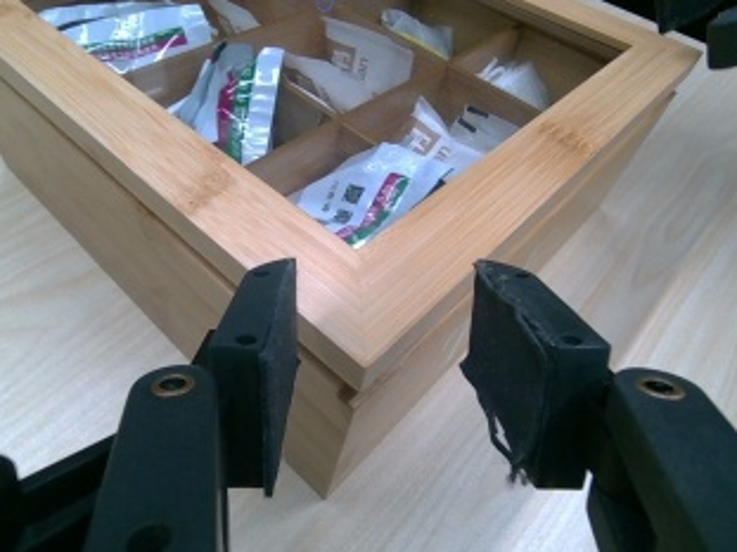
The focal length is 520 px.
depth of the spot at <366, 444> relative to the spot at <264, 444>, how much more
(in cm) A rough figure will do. About 9 cm further away.
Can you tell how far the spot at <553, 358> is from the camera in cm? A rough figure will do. Roughly 7 cm.
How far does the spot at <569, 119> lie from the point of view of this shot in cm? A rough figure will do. Estimated at 18 cm.
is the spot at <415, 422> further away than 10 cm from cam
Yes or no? Yes.
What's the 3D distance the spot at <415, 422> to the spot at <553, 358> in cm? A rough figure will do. It's about 13 cm.
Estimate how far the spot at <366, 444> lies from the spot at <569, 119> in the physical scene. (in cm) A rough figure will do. I'd say 13 cm.
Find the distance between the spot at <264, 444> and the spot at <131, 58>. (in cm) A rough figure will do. I'd say 18 cm.
